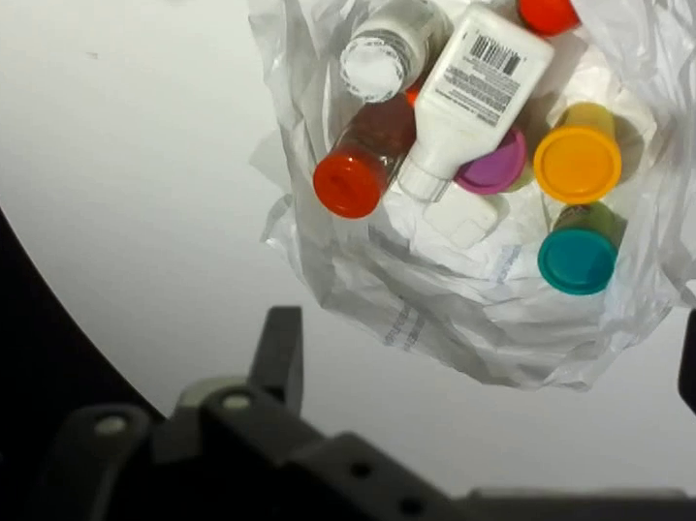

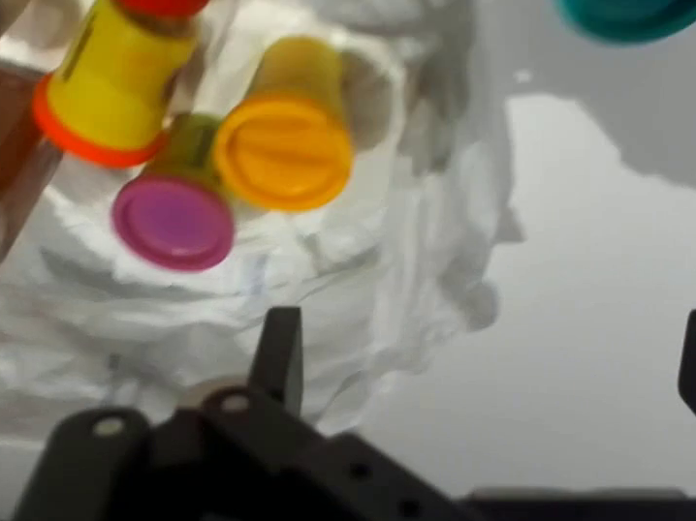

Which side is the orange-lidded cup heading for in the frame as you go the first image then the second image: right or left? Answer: left
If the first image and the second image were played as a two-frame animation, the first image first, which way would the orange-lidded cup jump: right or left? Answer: left
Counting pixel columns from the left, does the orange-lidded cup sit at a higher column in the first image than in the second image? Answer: yes
